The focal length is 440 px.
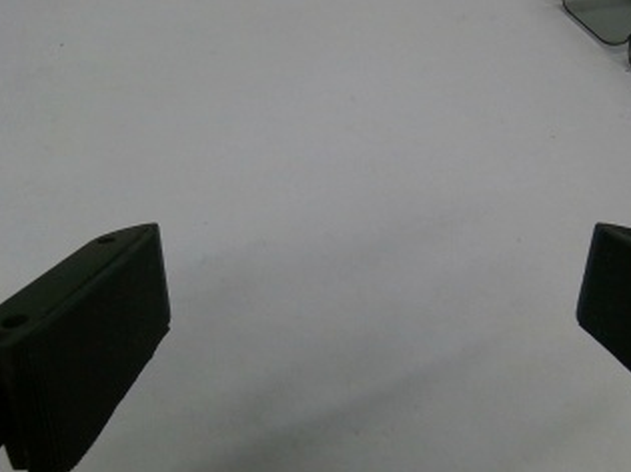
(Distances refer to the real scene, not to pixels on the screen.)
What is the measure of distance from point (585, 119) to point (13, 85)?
25.6 centimetres

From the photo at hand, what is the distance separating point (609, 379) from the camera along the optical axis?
13.6 cm

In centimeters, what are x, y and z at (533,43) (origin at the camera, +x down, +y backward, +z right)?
(-11.1, -24.0, 12.5)

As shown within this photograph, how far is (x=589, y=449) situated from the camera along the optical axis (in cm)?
12.4

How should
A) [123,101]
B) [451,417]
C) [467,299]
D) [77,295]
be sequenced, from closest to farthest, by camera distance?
[77,295], [451,417], [467,299], [123,101]

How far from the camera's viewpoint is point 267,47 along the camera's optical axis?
210 millimetres

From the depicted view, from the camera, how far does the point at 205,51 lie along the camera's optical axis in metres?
0.20

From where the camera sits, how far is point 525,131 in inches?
7.78

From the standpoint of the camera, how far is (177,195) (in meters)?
0.16

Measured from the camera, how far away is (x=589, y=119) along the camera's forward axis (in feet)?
0.68

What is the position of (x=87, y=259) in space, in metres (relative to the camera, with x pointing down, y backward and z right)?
(0.004, -0.076, -0.038)

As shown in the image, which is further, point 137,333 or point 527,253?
point 527,253

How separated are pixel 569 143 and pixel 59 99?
222mm

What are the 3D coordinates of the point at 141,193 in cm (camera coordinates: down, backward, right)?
(-1.5, -15.8, -6.1)

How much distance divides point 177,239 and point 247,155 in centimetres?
4.5

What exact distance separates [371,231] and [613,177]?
12.1 cm

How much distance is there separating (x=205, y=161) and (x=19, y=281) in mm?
71

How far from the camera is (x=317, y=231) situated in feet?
0.51

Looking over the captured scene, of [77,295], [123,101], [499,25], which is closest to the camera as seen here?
[77,295]

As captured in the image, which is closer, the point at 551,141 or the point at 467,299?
the point at 467,299

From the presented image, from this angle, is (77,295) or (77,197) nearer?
(77,295)

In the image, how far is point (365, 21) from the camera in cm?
23.2

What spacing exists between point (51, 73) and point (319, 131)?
0.372 ft
